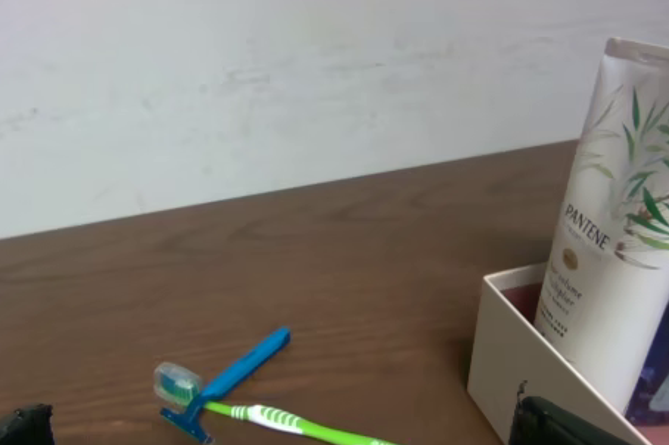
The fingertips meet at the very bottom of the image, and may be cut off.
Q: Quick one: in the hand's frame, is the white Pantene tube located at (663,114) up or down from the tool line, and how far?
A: 4.3 centimetres up
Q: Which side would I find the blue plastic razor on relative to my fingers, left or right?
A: left
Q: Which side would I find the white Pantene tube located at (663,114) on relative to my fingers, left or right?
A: right
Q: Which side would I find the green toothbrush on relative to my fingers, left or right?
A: left
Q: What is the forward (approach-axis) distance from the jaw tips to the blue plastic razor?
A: approximately 20.1 centimetres
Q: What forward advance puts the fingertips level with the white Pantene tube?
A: approximately 10.8 centimetres
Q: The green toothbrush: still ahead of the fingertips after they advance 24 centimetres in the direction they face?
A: no
